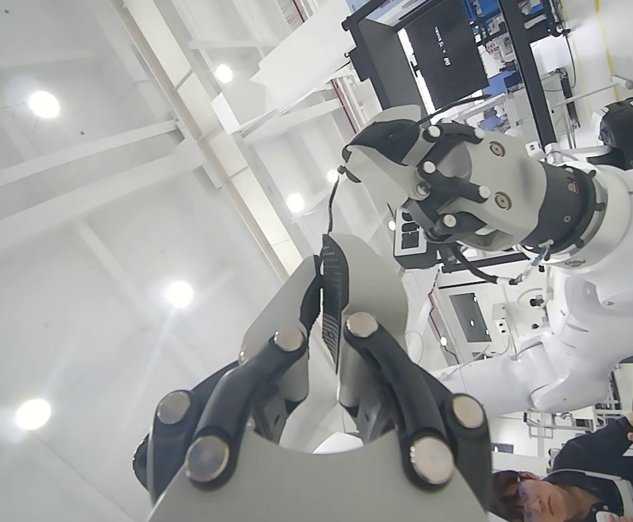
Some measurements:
[request] which one closer to camera, point (x=114, y=445) or point (x=189, y=436)?
[reply] point (x=189, y=436)
[request] Of point (x=16, y=404) and point (x=347, y=341), which sits deeper in the scene?
[reply] point (x=16, y=404)
[request] Which is further off, point (x=264, y=278) or point (x=354, y=329)?
[reply] point (x=264, y=278)
[request] How far into the scene is point (x=613, y=70), counting from the camera?
[reply] around 1.80m
[request] Q: distance between point (x=189, y=436) and point (x=114, y=445)?
[reply] around 3.21m
